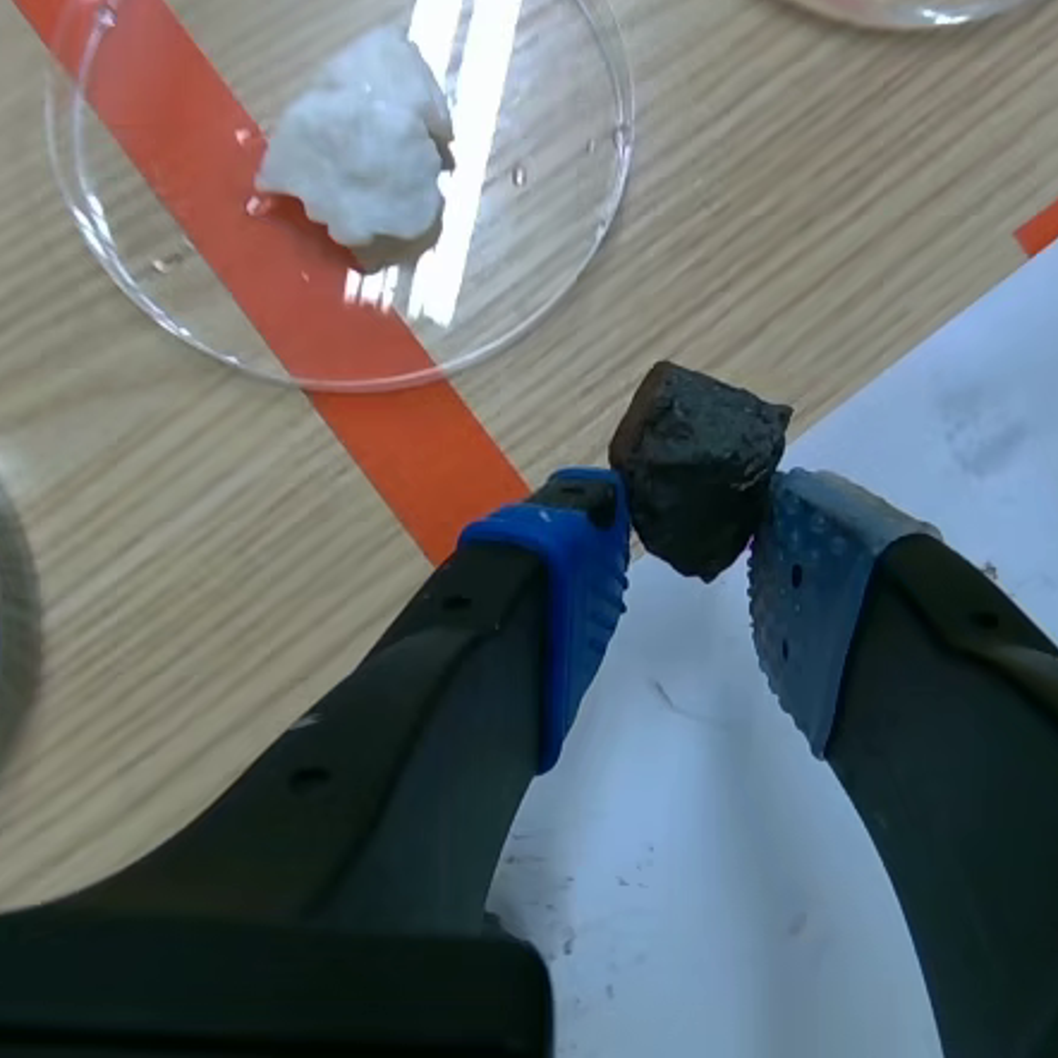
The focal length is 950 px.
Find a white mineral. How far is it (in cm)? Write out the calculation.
Pixel: (365, 144)
Endpoints: (321, 224), (432, 77)
Apparent size = sqrt((432 - 321)**2 + (224 - 77)**2) = 184 px
Actual size ~ 2.9 cm
Depth = focal length * actual size / apparent size = 950 * 2.9 / 184 = 15.0 cm
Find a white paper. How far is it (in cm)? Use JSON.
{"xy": [1056, 534], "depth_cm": 16.1}
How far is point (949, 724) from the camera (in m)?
0.098
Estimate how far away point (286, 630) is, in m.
0.149
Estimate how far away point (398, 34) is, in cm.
14.8
